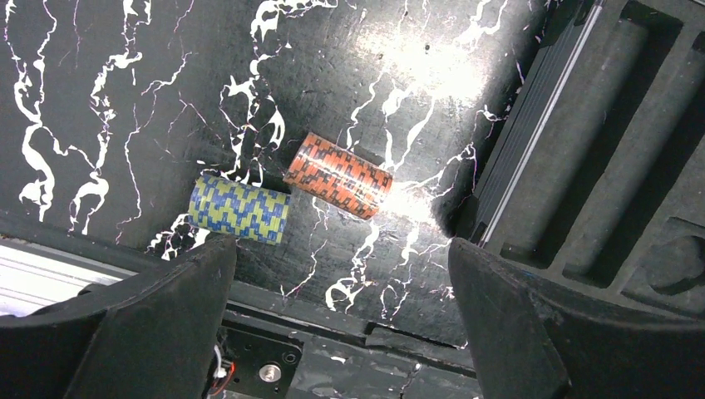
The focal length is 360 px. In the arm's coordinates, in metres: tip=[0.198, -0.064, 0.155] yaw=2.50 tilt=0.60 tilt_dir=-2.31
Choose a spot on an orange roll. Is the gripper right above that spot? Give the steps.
Orange roll: at (337, 175)
Spot straight below the gripper: (333, 188)
Gap right in the image ≈ 0.003 m
Gap up in the image ≈ 0.009 m
Image right, in the arm's axes = (cos(yaw), sin(yaw)) = (cos(2.50), sin(2.50)) = (-0.801, 0.598)
Image up, in the arm's axes = (-sin(yaw), cos(yaw)) = (-0.598, -0.801)
Move = gap right * image right + gap up * image up = 0.003 * (-0.801, 0.598) + 0.009 * (-0.598, -0.801) = (-0.008, -0.005) m
New position = tip + move = (0.198, -0.064) + (-0.008, -0.005) = (0.190, -0.069) m
Distance to move = sqrt((-0.008)^2 + (-0.005)^2) = 0.009 m
Lined up (within 0.02 m)? 0.009 < 0.02, so yes
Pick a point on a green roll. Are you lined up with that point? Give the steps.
Green roll: at (239, 209)
Spot straight below the gripper: (333, 188)
Gap right in the image ≈ -0.065 m
Gap up in the image ≈ -0.015 m
Image right, in the arm's axes = (cos(yaw), sin(yaw)) = (cos(2.50), sin(2.50)) = (-0.801, 0.598)
Image up, in the arm's axes = (-sin(yaw), cos(yaw)) = (-0.598, -0.801)
Move = gap right * image right + gap up * image up = -0.065 * (-0.801, 0.598) + (-0.015) * (-0.598, -0.801) = (0.061, -0.027) m
New position = tip + move = (0.198, -0.064) + (0.061, -0.027) = (0.259, -0.091) m
Distance to move = sqrt(0.061^2 + (-0.027)^2) = 0.067 m
Lined up (within 0.02 m)? 0.067 >= 0.02, so no
